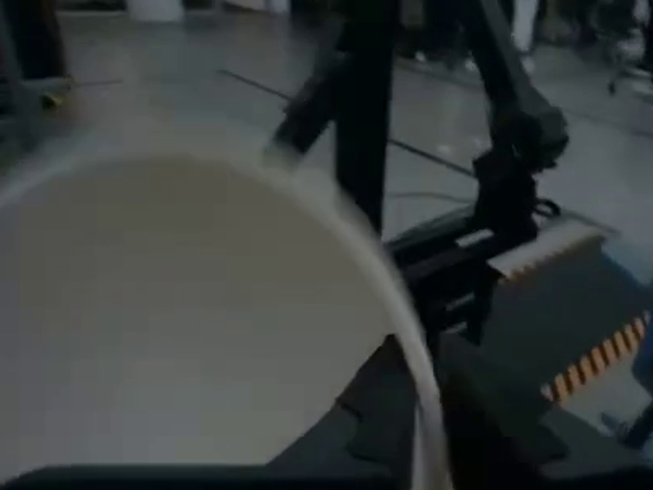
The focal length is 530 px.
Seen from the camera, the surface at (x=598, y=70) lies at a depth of 459 cm.
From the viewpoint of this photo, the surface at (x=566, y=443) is 6 cm away.
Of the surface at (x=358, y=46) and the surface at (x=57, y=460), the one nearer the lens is the surface at (x=57, y=460).
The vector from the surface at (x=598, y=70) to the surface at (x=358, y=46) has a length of 511 cm.
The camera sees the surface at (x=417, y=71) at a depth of 498 cm.
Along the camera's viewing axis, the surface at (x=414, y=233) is 61 cm out.
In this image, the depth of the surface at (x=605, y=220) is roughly 231 cm.
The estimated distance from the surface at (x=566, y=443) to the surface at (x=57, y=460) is 15 cm.
